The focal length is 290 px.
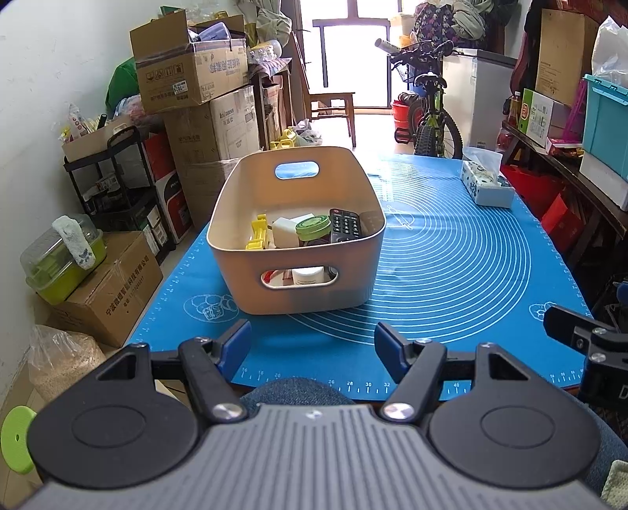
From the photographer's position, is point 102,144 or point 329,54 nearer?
point 102,144

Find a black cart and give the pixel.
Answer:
(118,184)

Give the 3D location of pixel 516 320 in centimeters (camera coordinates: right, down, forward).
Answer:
(27.2, 8.6, 32.2)

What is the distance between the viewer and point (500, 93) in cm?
117.9

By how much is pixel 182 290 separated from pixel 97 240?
691mm

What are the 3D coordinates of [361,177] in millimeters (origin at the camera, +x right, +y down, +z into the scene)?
(70, -122, 434)

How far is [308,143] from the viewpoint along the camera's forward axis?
6.218 ft

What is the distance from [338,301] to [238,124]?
3.513 feet

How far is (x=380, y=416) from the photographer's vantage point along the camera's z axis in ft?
0.187

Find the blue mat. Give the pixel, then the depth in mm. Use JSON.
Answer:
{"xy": [451, 267], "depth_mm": 412}

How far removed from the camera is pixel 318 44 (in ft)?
8.427

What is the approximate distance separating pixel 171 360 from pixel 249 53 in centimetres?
155.0

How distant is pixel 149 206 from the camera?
3.552 ft

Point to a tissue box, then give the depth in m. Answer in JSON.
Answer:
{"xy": [487, 184], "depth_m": 0.514}

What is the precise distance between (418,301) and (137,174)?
47.07 inches

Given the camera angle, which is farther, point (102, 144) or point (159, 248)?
point (159, 248)

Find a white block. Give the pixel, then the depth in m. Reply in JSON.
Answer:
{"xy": [287, 230], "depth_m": 0.434}

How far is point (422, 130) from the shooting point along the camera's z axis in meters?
0.870

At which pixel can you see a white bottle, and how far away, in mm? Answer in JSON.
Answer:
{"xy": [310, 275], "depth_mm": 355}

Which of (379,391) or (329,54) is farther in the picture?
(329,54)

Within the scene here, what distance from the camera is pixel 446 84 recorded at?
0.879 metres

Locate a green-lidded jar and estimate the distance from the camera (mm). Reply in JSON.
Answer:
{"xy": [313, 228], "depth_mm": 389}

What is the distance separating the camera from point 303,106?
2015mm
